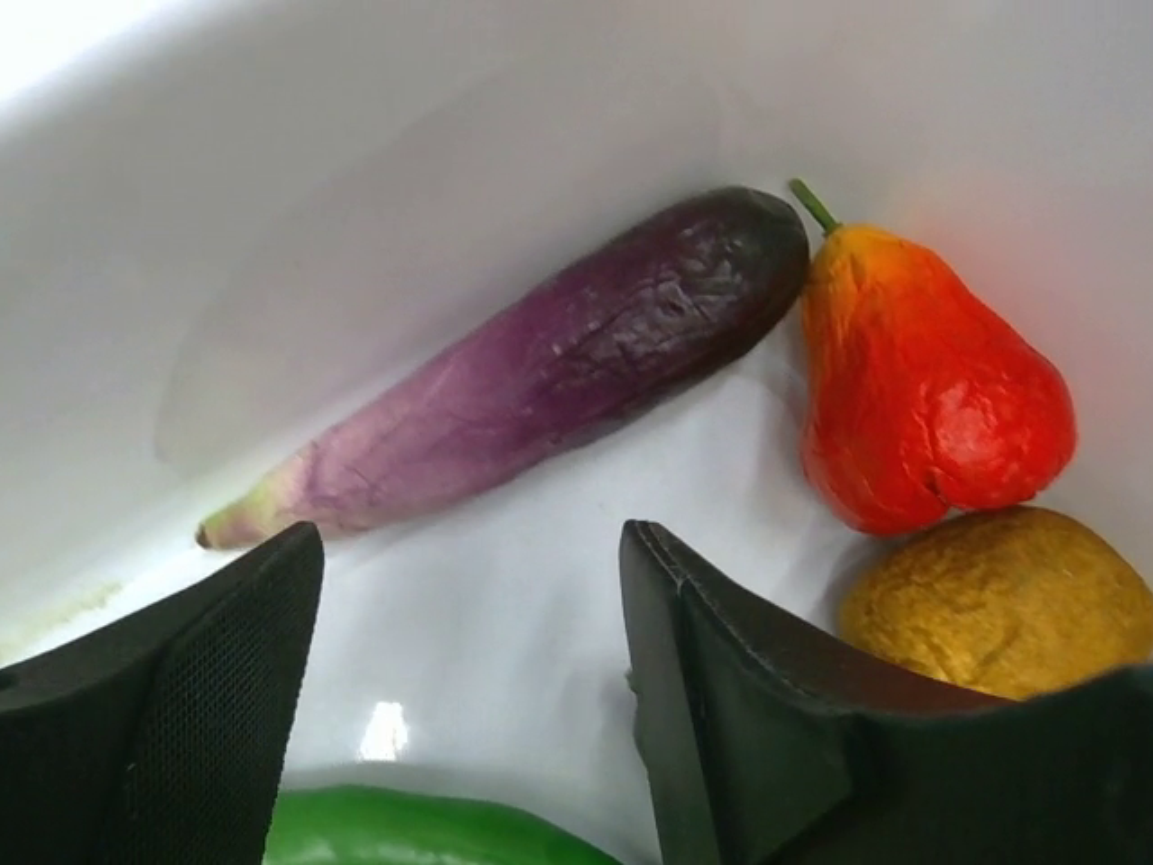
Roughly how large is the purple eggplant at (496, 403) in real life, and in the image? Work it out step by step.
Real size ≈ 14.4 cm
Edges: (293, 523), (801, 225)
Size in the image = √((801 - 293)² + (523 - 225)²) = 589 px
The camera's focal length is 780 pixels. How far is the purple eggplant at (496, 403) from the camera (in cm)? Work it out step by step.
Distance from the camera = focal length · real size / size in the image = 780 · 14.4 / 589 = 19.1 cm
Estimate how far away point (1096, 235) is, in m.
0.226
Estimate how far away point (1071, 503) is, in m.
0.217
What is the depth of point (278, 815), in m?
0.194
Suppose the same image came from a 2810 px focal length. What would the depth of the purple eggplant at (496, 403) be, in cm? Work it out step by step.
Distance from the camera = focal length · real size / size in the image = 2810 · 14.4 / 589 = 68.7 cm
